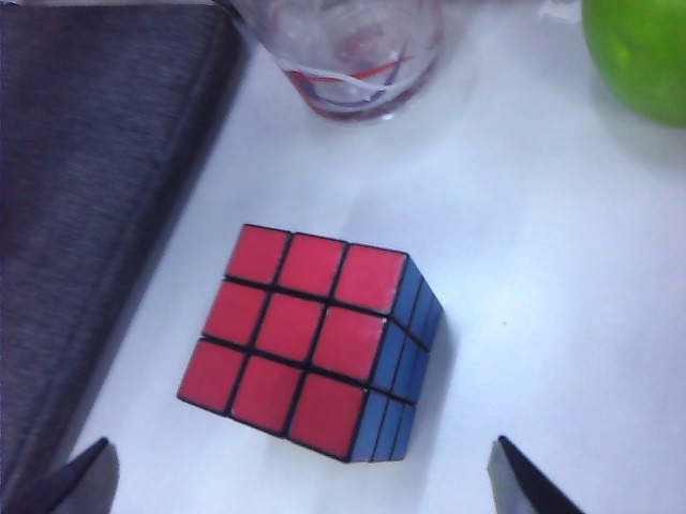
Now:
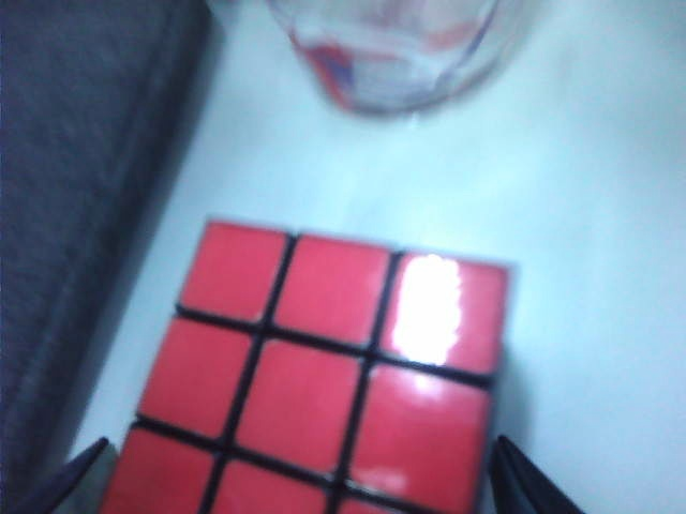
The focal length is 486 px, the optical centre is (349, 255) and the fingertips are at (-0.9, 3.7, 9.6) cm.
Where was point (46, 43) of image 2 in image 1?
[125, 57]
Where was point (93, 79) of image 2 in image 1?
[155, 85]
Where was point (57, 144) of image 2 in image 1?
[128, 129]
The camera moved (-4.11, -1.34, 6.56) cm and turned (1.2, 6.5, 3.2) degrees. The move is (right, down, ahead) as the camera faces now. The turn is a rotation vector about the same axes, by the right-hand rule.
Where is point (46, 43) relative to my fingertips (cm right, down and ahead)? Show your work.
Match in image 1: (125, 57)
Lens distortion: small
Without the rotation = (125, 57) rotated by (-1.2, -6.5, -3.2) degrees = (45, 72)
Parallax in y = 72 - 43 = 29 px
Pixels from centre = 72 - 255 = -183 px
Depth = (focal length * move down - pixels from centre * move ahead) / parallax = (486 * (-1.34) - (-183) * 6.56) / 29 = (-651.24 - (-1200.48)) / 29 = 549.24 / 29 = 18.9 cm
Right of the camera = (x - centre x) * depth / focal length = (46 - 349) * 18.9 / 486 = -11.8 cm
Down from the camera = (y - centre y) * depth / focal length = (43 - 255) * 18.9 / 486 = -8.2 cm
Offset = (right, down, depth) - fingertips = (-11.8, -8.2, 18.9) - (-0.9, 3.7, 9.6) = (-10.9, -11.9, 9.3) cm
Between the fingers? no
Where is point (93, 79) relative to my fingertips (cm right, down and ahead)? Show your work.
Match in image 1: (155, 85)
Lens distortion: small
Without the rotation = (155, 85) rotated by (-1.2, -6.5, -3.2) degrees = (80, 100)
Parallax in y = 100 - 79 = 21 px
Pixels from centre = 100 - 255 = -155 px
Depth = (focal length * move down - pixels from centre * move ahead) / parallax = (486 * (-1.34) - (-155) * 6.56) / 21 = (-651.24 - (-1016.8)) / 21 = 365.56 / 21 = 17.4 cm
Right of the camera = (x - centre x) * depth / focal length = (93 - 349) * 17.4 / 486 = -9.2 cm
Down from the camera = (y - centre y) * depth / focal length = (79 - 255) * 17.4 / 486 = -6.3 cm
Offset = (right, down, depth) - fingertips = (-9.2, -6.3, 17.4) - (-0.9, 3.7, 9.6) = (-8.3, -10.0, 7.8) cm
Between the fingers? no
